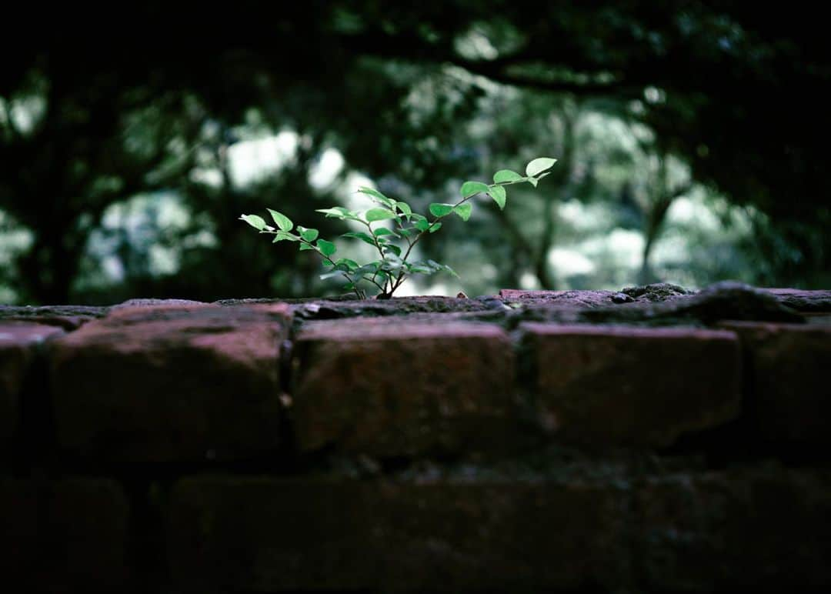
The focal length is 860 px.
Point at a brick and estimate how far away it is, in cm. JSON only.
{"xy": [171, 383], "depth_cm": 37.6}
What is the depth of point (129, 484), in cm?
38.5
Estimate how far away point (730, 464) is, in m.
0.387
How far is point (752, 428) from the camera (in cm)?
39.0
